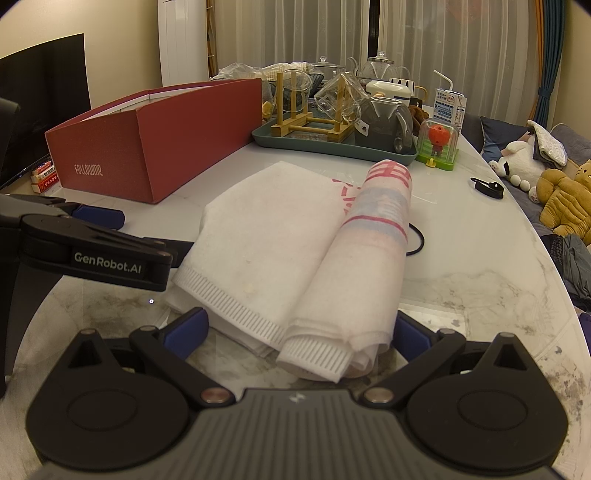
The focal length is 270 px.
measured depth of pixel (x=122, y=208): 25.6 cm
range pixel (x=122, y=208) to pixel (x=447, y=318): 31.9 cm
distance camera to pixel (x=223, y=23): 151.1 cm
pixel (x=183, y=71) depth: 149.9 cm
